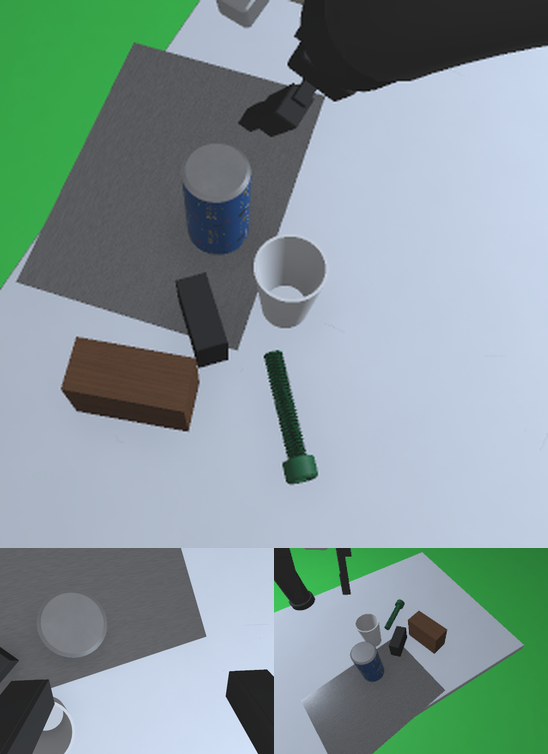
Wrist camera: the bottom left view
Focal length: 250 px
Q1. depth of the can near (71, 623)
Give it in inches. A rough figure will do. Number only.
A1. 9

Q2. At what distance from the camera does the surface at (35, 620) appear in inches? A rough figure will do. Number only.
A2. 13

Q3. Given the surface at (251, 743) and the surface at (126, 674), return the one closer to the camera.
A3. surface at (126, 674)

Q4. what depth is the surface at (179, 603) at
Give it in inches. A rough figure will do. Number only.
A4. 16

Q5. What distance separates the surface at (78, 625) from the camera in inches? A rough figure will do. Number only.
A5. 9

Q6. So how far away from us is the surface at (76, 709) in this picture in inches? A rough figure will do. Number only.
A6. 14

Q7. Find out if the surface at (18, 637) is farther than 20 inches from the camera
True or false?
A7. false

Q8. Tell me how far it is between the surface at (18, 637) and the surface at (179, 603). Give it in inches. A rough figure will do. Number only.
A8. 10

